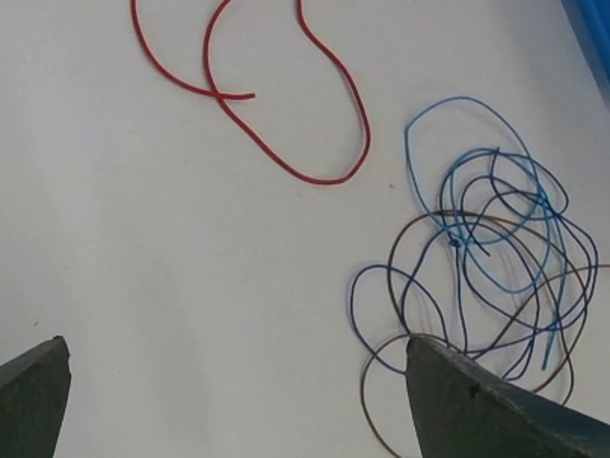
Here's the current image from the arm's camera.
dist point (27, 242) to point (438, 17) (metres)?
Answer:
They're about 0.357 m apart.
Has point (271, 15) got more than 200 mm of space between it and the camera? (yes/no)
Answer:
Yes.
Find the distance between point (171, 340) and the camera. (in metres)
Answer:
Depth: 0.346 m.
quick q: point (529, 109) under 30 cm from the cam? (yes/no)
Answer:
No.
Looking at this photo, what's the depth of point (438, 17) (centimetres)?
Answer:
49.4 cm from the camera.
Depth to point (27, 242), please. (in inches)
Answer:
Point (27, 242) sits about 13.1 in away.
